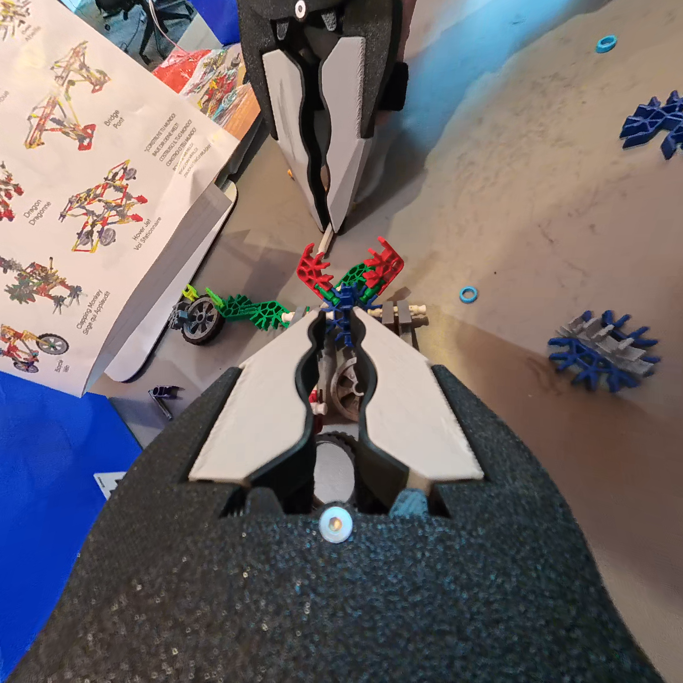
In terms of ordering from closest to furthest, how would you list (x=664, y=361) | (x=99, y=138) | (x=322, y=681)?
(x=322, y=681)
(x=664, y=361)
(x=99, y=138)

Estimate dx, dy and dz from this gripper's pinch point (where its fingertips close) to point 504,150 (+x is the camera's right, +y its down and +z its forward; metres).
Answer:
(0.105, -0.108, 0.033)

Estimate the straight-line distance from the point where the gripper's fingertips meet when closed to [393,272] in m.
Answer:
0.037

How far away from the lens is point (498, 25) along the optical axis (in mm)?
219

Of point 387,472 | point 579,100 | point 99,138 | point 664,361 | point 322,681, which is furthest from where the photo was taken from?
point 579,100

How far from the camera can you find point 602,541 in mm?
114

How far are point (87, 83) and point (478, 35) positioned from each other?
0.270 m

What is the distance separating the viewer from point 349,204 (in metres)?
0.197

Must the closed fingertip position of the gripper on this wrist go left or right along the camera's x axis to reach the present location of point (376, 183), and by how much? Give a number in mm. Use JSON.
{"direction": "right", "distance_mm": 27}

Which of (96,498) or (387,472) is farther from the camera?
(96,498)

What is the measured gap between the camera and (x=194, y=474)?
64mm

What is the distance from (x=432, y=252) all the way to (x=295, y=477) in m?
0.160

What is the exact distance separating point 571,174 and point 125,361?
368mm

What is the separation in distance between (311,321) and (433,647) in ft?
0.321

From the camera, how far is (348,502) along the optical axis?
0.155 meters

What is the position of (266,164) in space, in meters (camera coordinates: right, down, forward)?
(-0.073, -0.174, 0.282)

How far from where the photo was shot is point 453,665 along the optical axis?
0.037 m

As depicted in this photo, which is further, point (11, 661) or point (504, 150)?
point (504, 150)

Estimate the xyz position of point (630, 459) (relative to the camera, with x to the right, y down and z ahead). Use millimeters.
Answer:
(120, 49, 119)

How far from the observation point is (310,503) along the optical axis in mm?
163

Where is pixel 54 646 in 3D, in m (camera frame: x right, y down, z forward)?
(-0.042, 0.044, 0.041)

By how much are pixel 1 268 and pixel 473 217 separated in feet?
0.836

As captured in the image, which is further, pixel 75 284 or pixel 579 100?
pixel 579 100

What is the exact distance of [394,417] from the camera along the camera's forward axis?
0.077 m

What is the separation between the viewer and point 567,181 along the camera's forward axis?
0.535ft

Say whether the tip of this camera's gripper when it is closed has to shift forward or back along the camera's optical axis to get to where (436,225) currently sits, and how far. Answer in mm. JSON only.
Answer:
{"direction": "forward", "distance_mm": 36}

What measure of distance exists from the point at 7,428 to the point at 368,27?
0.286 metres
